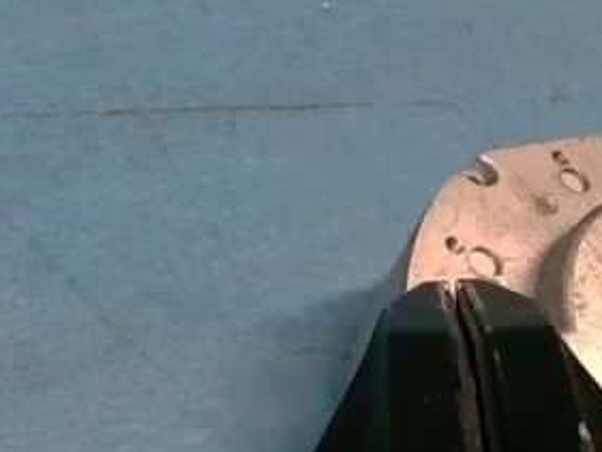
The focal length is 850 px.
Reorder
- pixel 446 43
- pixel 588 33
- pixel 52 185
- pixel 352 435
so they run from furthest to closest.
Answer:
pixel 588 33 > pixel 446 43 > pixel 52 185 > pixel 352 435

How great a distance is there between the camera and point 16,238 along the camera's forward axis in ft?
0.454

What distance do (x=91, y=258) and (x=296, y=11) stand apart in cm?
8.1

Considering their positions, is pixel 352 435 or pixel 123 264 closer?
pixel 352 435

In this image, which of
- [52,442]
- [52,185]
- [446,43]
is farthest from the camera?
[446,43]

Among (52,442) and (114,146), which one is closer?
(52,442)

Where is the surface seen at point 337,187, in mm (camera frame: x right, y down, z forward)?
(7, -7, 164)

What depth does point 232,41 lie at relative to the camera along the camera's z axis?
0.180 meters

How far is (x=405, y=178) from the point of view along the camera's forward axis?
17.0 cm

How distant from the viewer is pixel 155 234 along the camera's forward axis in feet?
0.481

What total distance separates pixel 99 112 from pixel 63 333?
0.046m

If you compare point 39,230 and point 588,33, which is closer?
point 39,230

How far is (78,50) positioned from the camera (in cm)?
16.6

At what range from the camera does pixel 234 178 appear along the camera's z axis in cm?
15.9

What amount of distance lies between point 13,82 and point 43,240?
35mm

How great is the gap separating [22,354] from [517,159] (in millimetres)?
79

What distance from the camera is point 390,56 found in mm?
191

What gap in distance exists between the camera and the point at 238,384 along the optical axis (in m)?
0.135

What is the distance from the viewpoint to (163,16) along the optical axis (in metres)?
0.178

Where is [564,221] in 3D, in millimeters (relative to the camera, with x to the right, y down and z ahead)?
(38, -1, 119)

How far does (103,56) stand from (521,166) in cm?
8.7

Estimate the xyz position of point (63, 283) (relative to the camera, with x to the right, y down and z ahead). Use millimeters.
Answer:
(-37, 9, 136)

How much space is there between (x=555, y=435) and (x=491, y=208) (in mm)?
53
